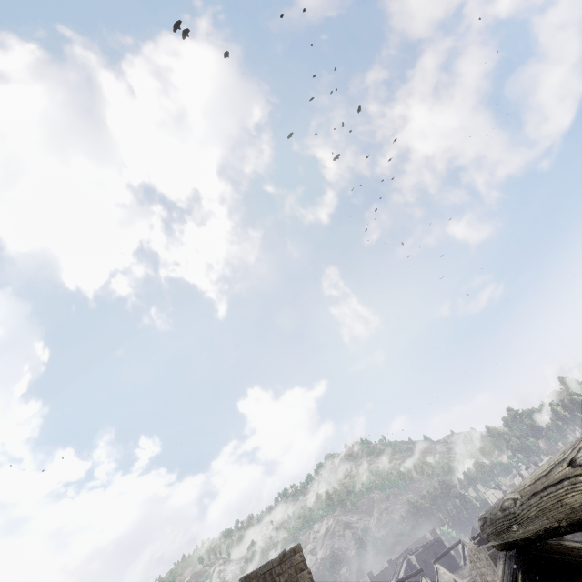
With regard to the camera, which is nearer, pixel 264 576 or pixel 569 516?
pixel 569 516

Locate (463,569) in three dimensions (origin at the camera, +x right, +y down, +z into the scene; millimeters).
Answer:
(21152, 34212, 35719)

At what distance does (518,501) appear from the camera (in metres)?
2.80

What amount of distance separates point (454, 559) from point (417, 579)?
23.1 ft

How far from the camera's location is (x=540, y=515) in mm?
2516

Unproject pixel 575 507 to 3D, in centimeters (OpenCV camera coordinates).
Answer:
(206, 157, 211)

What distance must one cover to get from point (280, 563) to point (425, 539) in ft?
259

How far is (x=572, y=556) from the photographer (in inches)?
126

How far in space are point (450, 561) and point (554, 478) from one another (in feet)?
217

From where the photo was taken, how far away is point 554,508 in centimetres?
232

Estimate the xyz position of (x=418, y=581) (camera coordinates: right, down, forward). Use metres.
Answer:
(20.77, 47.24, 47.31)

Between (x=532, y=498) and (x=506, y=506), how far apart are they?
70 cm

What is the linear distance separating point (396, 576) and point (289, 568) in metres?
48.5

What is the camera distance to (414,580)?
49156mm

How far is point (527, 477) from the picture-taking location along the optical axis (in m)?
2.71

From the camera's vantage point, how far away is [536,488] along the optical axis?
249 cm

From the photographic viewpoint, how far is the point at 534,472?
2.62 m

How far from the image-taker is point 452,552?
64.0 metres

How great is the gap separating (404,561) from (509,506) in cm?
6775
